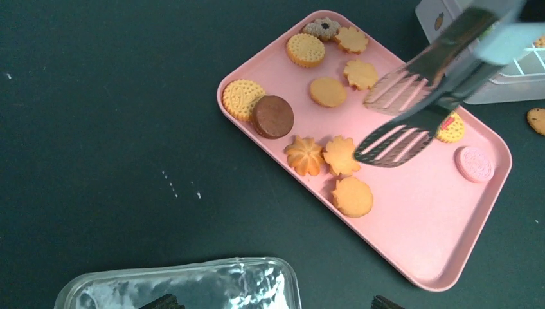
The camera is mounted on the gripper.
Input: If the photo is flipped horizontally, on which side of the orange cookie near (360, 71) would the pale pink cookie near (473, 163) appear: left or right? Return JSON.
Output: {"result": "left"}
Input: Coming at the pale pink cookie near (473, 163) from the side opposite the dark brown cookie near (273, 118): is that the right or left in the camera image? Return JSON.
Output: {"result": "right"}
Input: Someone behind the camera is looking at the orange cookie near (360, 71). Which way should they turn their head to see the dark brown cookie near (273, 118), left or right? Return JSON.
Output: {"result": "left"}
